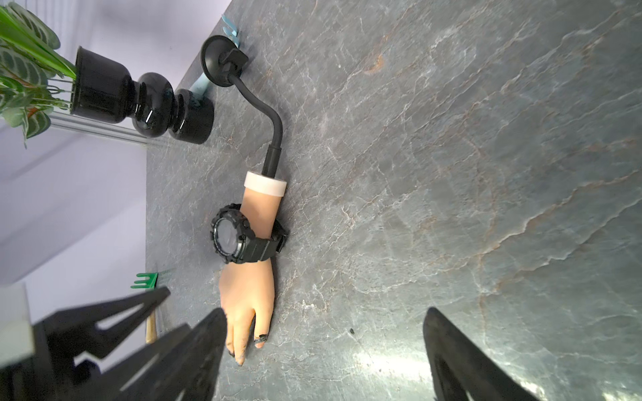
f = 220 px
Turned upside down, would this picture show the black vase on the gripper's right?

yes

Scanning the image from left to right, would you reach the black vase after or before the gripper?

before

